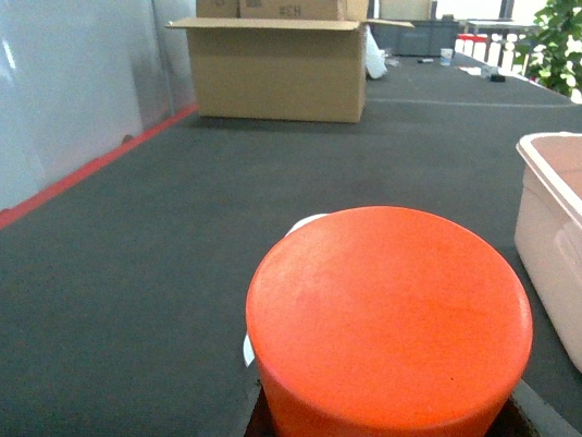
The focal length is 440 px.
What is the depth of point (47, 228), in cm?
64.1
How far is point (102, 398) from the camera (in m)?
0.377
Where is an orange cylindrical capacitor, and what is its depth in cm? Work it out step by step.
Pixel: (388, 328)
Endpoints: (258, 364), (527, 364)
Span in pixels = 527 - 258 = 269 px
Actual span ~ 4.0 cm
Depth = focal length * actual span / span in pixels = 440 * 4.0 / 269 = 6.5 cm
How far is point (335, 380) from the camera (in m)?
0.061
